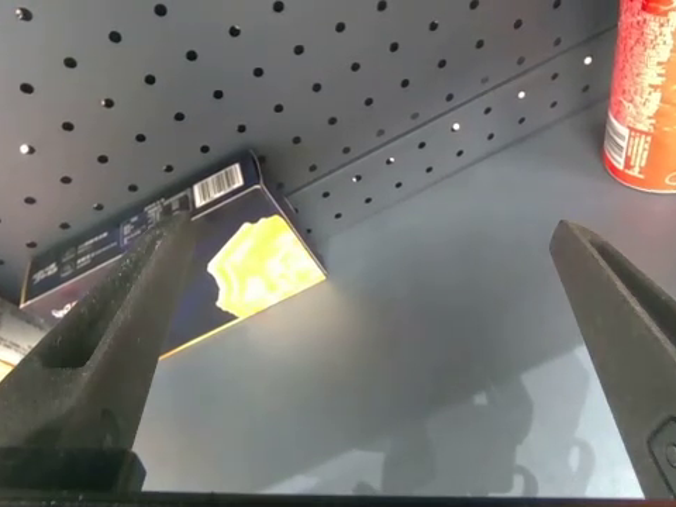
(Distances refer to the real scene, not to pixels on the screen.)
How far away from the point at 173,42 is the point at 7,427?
20.9cm

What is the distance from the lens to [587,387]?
24.6 centimetres

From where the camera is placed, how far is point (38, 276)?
10.82 inches

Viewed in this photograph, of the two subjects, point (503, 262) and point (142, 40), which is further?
point (503, 262)

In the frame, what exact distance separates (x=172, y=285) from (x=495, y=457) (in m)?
0.203

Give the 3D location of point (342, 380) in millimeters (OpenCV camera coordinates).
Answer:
(3, 80, 291)

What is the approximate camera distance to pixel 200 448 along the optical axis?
0.971 ft

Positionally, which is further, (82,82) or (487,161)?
(487,161)

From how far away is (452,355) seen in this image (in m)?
0.278

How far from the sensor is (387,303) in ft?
1.021

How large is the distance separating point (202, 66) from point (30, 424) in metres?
0.213

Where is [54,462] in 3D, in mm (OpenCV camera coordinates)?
(-40, 30, 65)

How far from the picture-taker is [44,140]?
0.240 m

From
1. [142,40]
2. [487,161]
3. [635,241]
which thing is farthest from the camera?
[487,161]

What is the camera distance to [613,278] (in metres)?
0.097

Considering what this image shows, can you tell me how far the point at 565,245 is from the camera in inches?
4.68

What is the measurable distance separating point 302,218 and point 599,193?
202 millimetres
